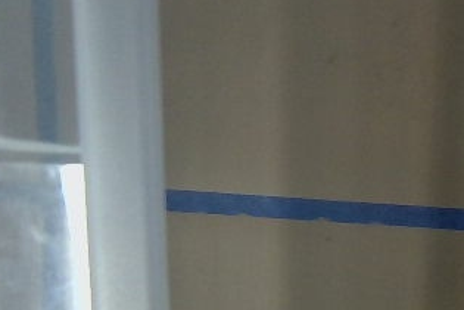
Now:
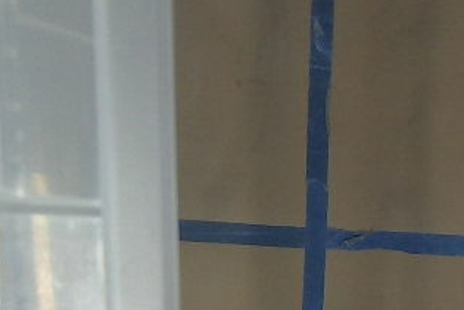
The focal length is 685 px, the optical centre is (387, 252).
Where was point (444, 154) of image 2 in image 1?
[178, 107]
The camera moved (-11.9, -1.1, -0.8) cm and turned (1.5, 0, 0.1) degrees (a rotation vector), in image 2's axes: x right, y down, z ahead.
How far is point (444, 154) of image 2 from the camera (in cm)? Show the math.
Same point in image 1: (178, 107)
Lens distortion: small
Without the rotation = (178, 107) rotated by (-1.5, 0, -0.1) degrees = (179, 126)
Disparity in x = 179 - 444 = -265 px
Pixels from centre = 179 - 387 = -208 px
Depth = (focal length × move right - pixels from centre × move ahead) / disparity = (685 × (-11.9) - (-208) × (-0.8)) / (-265) = (-8151.5 - 166.4) / (-265) = -8317.9 / (-265) = 31.4 cm
